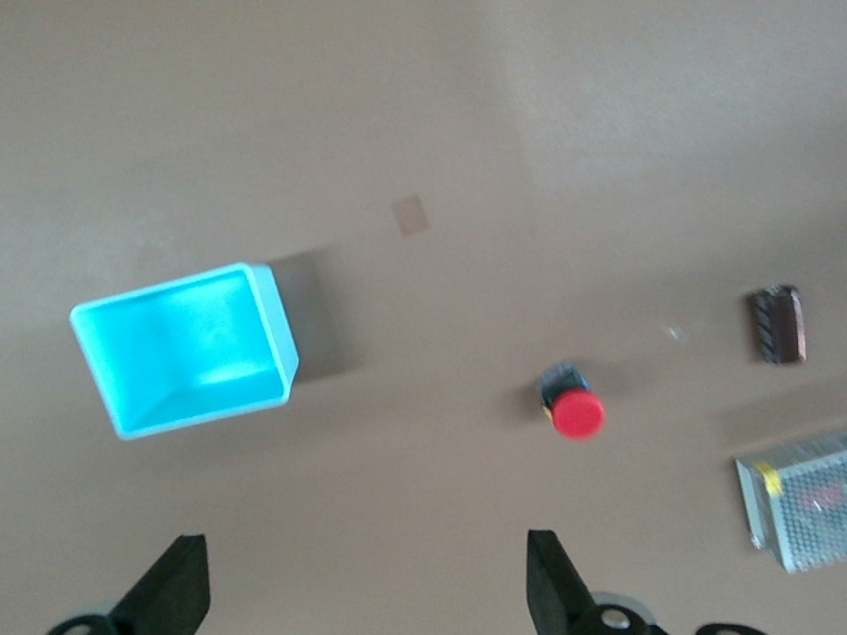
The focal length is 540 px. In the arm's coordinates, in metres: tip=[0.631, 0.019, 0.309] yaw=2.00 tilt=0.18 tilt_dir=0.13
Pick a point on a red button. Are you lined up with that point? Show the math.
Red button: pixel (578, 412)
Spot straight below the gripper: (411, 319)
Gap right in the image ≈ 0.127 m
Gap up in the image ≈ -0.057 m
Image right, in the arm's axes = (cos(yaw), sin(yaw)) = (cos(2.00), sin(2.00)) = (-0.416, 0.909)
Image up, in the arm's axes = (-sin(yaw), cos(yaw)) = (-0.909, -0.416)
Move = gap right × image right + gap up × image up = 0.127 × (-0.416, 0.909) + (-0.057) × (-0.909, -0.416) = (-0.001, 0.139) m
Target = tip + move = (0.631, 0.019) + (-0.001, 0.139) = (0.630, 0.158) m
Distance to move = √((-0.001)² + 0.139²) = 0.139 m
Lined up (within 0.02 m)? 0.139 ≥ 0.02, so no
